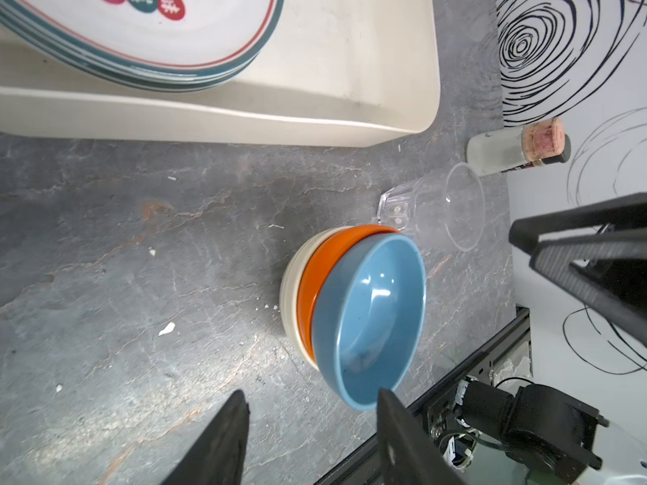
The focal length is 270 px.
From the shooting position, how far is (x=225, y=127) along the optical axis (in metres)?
0.170

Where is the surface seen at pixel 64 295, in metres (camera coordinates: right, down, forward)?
(-0.162, 0.031, 0.162)

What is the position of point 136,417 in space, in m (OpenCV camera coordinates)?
(-0.132, 0.115, 0.183)

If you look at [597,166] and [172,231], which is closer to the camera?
[172,231]

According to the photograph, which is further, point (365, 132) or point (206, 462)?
point (365, 132)

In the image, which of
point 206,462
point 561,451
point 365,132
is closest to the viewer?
point 206,462

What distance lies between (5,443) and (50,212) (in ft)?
0.413

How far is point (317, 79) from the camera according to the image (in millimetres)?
278

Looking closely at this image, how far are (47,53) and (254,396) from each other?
0.257 m

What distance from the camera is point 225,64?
0.599 feet

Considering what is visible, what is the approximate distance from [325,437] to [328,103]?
327 mm

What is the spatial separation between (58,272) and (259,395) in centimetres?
17.2

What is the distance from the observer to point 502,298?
1.792ft

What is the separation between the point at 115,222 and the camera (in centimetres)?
17.9

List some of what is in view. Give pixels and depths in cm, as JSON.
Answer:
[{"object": "bowls", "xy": [366, 314], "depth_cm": 24.1}]

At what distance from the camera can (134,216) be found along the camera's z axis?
0.185 meters

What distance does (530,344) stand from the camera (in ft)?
2.037

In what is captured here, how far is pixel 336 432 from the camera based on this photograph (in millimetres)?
290
